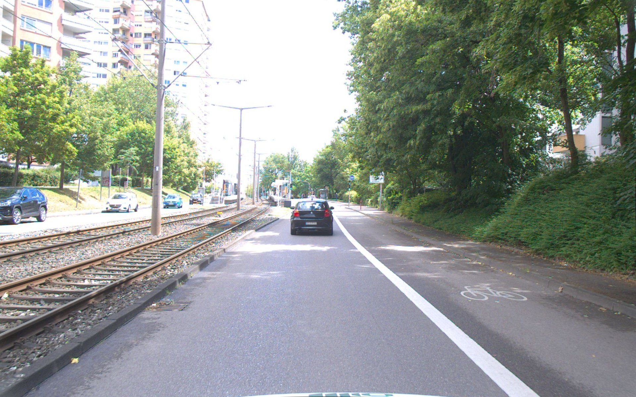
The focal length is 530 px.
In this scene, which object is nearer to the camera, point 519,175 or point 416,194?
point 519,175

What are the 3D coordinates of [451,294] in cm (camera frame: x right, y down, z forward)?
(208, 154, 868)

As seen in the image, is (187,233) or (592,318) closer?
(592,318)

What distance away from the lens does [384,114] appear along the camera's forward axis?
21.3m

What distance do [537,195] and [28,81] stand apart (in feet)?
107

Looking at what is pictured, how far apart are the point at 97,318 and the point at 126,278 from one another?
438 cm

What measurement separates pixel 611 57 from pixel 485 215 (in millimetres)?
9283

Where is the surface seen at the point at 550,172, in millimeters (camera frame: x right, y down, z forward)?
(6778, -642, 15980)

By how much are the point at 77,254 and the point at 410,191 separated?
87.4ft

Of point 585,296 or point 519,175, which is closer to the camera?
point 585,296

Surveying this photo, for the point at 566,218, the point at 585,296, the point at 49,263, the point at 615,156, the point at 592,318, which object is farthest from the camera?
the point at 566,218

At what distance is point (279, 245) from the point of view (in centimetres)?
1666

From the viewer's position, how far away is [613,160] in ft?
32.5

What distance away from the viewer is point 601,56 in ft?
42.8

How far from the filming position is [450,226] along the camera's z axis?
22715mm

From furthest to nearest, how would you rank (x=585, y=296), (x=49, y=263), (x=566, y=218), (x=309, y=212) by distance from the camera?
(x=309, y=212)
(x=566, y=218)
(x=49, y=263)
(x=585, y=296)

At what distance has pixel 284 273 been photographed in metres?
10.7

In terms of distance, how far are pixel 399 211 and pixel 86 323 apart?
36.3m

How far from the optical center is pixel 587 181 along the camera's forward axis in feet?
46.8

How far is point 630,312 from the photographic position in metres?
7.29

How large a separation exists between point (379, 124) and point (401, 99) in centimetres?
251

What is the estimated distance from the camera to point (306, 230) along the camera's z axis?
2049 centimetres

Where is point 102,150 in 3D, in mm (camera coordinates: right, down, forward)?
(-18274, -3550, 44272)
